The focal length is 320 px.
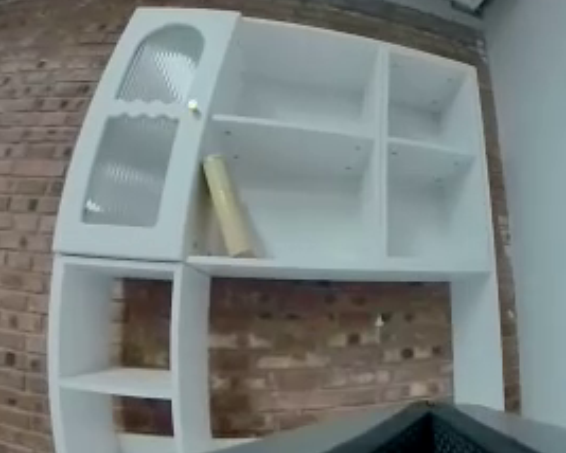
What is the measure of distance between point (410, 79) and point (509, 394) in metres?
1.176

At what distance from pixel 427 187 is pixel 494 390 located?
656 millimetres

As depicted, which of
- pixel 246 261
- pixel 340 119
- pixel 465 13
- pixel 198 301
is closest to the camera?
pixel 246 261

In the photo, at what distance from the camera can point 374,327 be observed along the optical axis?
0.941m

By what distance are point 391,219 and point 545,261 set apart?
558 mm

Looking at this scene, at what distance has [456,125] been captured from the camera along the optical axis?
87.4 cm

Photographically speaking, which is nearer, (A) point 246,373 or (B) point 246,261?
(B) point 246,261

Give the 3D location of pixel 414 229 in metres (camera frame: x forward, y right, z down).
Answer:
(0.929, 0.393, 0.008)

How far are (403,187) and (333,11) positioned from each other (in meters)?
0.882

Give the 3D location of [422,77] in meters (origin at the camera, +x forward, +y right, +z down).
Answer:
(0.887, 0.397, -0.480)

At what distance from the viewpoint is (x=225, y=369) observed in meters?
0.927

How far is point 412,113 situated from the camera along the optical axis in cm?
103.3

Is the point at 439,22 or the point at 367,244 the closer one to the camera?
the point at 367,244

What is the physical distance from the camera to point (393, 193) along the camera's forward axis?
958 millimetres

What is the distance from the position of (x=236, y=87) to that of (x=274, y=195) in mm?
336

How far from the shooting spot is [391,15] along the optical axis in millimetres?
1276

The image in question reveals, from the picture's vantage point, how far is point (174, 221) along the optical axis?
69.5 centimetres

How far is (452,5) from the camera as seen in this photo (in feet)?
4.098

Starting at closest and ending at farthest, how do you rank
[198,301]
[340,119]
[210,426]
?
[198,301] → [210,426] → [340,119]

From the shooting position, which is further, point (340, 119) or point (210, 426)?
point (340, 119)

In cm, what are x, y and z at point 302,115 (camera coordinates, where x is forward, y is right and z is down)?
(102.7, 4.6, -35.1)

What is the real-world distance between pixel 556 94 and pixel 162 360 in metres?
1.523

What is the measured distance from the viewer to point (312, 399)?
0.896 m
